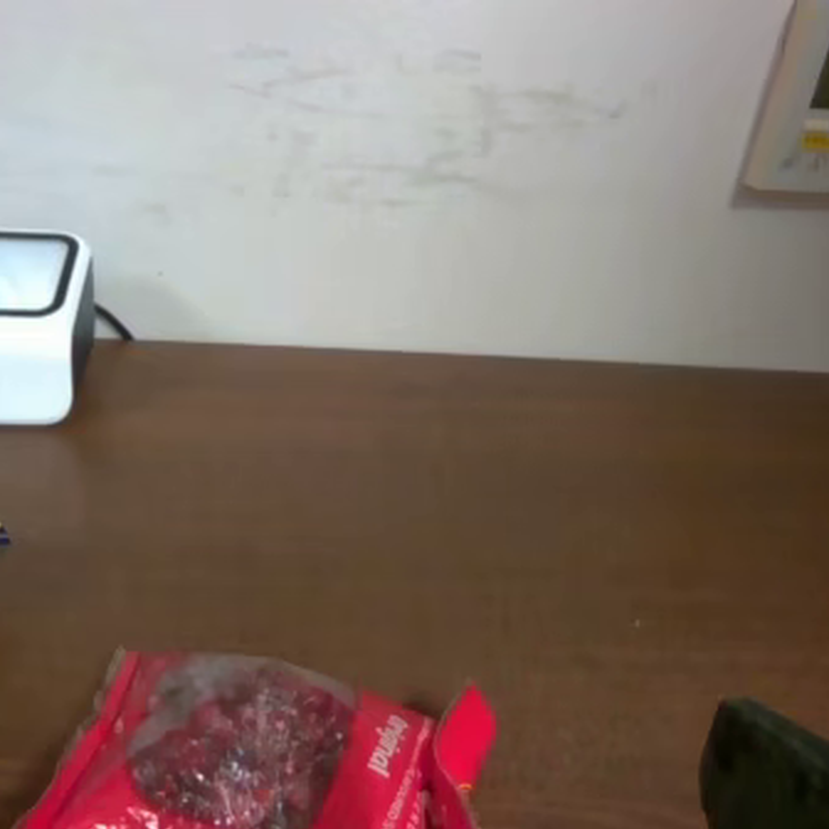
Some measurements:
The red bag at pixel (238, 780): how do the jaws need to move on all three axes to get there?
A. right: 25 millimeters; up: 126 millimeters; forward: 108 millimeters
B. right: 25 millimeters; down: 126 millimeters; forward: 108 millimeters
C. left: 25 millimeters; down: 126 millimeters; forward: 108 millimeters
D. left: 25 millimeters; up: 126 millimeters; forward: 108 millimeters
C
